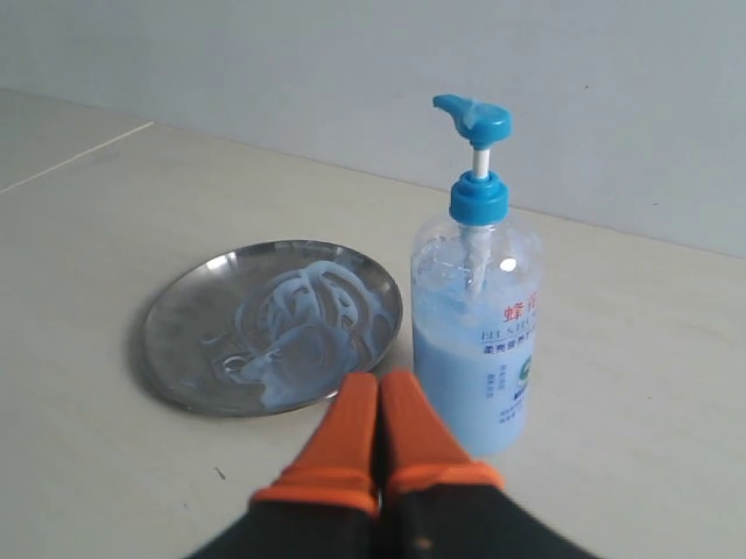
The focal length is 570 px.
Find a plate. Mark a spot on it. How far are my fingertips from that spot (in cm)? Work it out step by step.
Where the fingertips would meet: pixel (378, 418), depth ≈ 12.0 cm
Plate: pixel (199, 338), depth ≈ 58.4 cm
Ahead = object depth - fingertip depth = 58.4 - 12.0 = 46.4 cm
Right of the fingertips ≈ -17.5 cm
Down from the fingertips ≈ 4.9 cm
Total distance = √(ahead² + right² + down²) = √(46.4² + (-17.5)² + 4.9²) = 49.8 cm
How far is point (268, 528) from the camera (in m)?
0.07
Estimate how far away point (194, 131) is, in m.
1.04
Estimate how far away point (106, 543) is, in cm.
41.7
